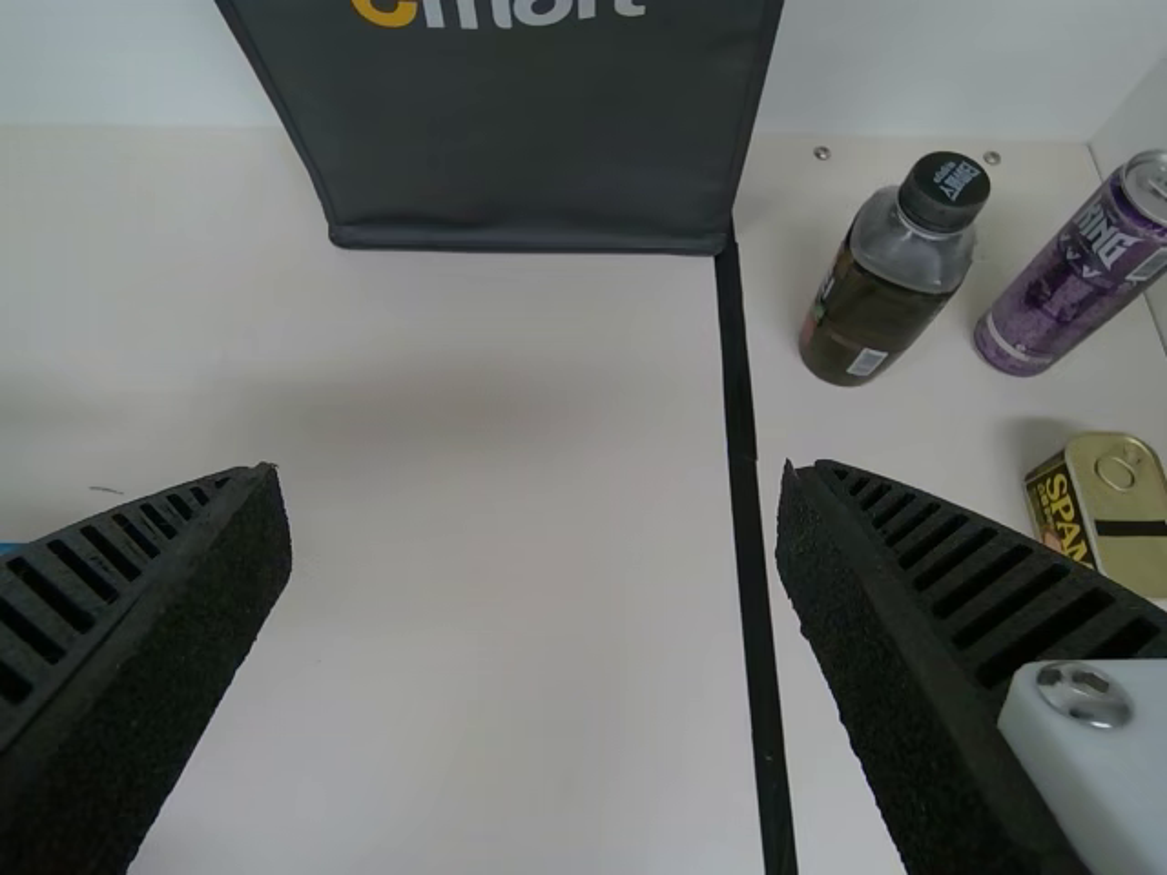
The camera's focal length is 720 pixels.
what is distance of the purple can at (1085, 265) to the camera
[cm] approximately 40.7 cm
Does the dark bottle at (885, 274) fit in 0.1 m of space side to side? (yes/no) yes
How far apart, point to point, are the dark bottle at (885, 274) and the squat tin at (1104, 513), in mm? approximately 192 mm
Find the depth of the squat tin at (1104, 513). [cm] approximately 41.2 cm
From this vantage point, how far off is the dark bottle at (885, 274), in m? approximately 0.392 m
